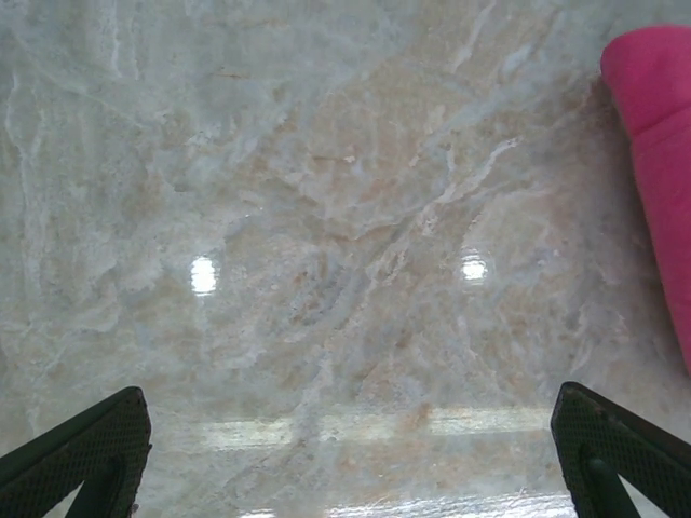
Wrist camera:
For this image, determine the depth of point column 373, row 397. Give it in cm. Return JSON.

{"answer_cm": 34.6}

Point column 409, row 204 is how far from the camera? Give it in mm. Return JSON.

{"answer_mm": 353}

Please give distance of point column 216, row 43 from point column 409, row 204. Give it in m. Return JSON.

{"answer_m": 0.209}

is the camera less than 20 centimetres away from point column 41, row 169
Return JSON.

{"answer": false}

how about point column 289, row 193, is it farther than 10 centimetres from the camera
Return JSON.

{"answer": true}

